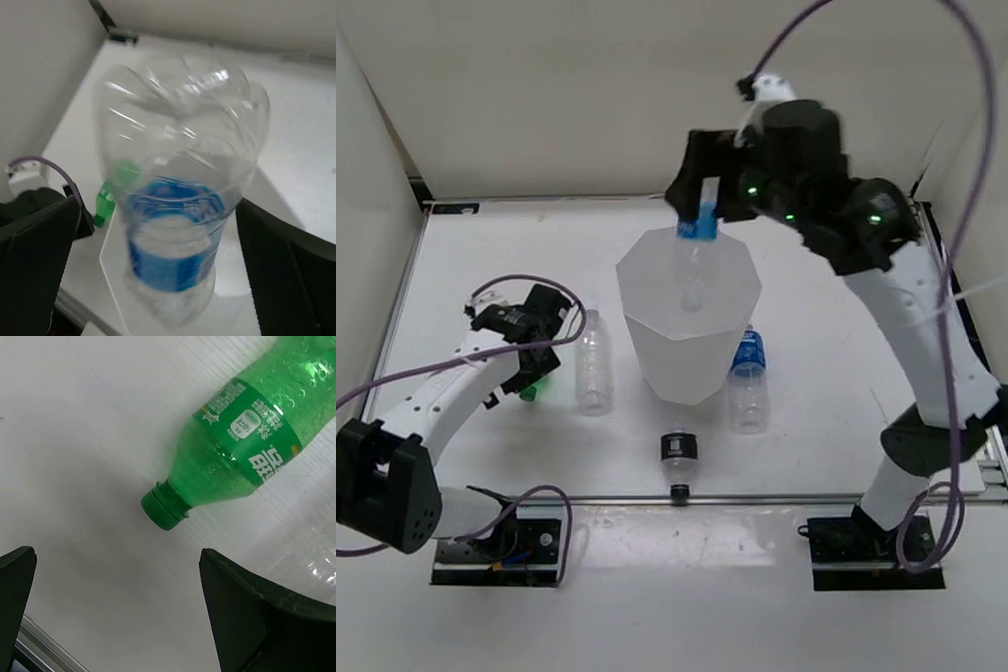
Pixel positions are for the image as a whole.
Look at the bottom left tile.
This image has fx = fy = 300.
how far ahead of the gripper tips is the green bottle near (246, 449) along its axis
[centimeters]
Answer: 5.0 cm ahead.
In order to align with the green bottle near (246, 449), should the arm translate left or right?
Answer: Right, I think.
